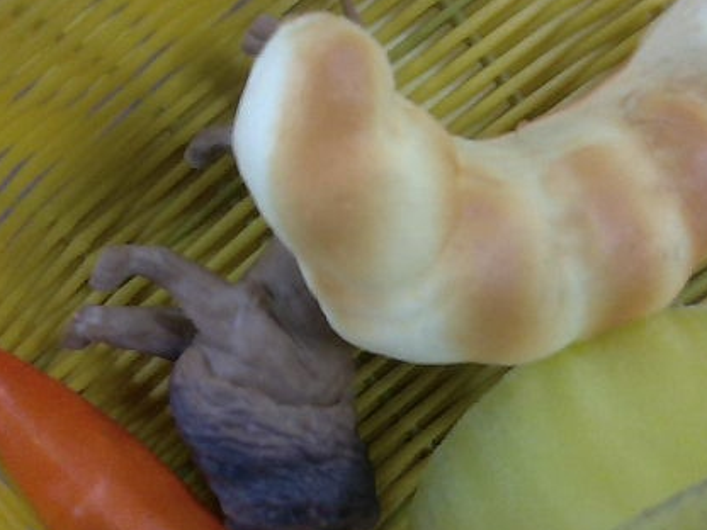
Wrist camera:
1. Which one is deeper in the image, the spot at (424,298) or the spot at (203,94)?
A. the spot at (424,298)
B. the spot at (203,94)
B
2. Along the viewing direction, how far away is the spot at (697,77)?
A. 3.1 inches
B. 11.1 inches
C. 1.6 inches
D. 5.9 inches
D
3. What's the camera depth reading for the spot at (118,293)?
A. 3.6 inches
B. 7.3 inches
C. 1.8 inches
B
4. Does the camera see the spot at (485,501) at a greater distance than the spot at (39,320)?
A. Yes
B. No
B
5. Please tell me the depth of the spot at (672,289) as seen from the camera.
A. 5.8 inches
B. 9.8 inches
A
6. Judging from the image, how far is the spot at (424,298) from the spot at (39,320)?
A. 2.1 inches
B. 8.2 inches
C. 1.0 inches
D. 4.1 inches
D
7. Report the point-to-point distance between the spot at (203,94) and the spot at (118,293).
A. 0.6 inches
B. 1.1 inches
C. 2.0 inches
C
